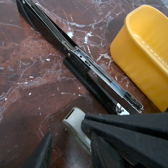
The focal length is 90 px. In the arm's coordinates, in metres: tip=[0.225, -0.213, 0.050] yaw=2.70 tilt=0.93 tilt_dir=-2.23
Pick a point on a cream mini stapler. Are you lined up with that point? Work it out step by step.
Cream mini stapler: at (73, 120)
Spot straight below the gripper: (61, 135)
Gap right in the image ~ 0.009 m
Gap up in the image ~ 0.016 m
Image right, in the arm's axes = (cos(yaw), sin(yaw)) = (cos(2.70), sin(2.70)) = (-0.904, 0.427)
Image up, in the arm's axes = (-sin(yaw), cos(yaw)) = (-0.427, -0.904)
Move = gap right * image right + gap up * image up = 0.009 * (-0.904, 0.427) + 0.016 * (-0.427, -0.904) = (-0.015, -0.011) m
Goal = tip + move = (0.225, -0.213) + (-0.015, -0.011) = (0.210, -0.224) m
Length of the move = sqrt((-0.015)**2 + (-0.011)**2) = 0.019 m
Lined up (within 0.02 m)? 0.019 < 0.02, so yes
